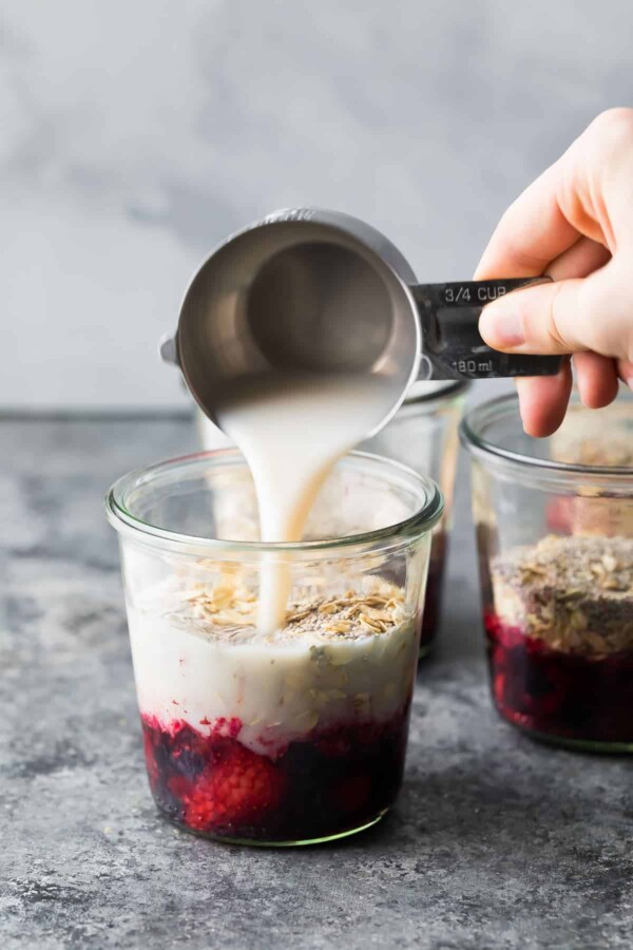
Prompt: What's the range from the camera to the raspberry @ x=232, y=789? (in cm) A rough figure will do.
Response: 55cm

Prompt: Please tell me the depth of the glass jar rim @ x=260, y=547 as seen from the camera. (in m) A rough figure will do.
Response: 0.53m

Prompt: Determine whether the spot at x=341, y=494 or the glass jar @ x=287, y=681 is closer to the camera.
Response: the glass jar @ x=287, y=681

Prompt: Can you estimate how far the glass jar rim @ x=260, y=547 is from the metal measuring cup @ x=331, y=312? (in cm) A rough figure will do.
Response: 10cm

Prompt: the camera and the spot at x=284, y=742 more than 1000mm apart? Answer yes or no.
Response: no

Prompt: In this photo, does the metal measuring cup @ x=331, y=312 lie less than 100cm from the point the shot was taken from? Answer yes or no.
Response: yes

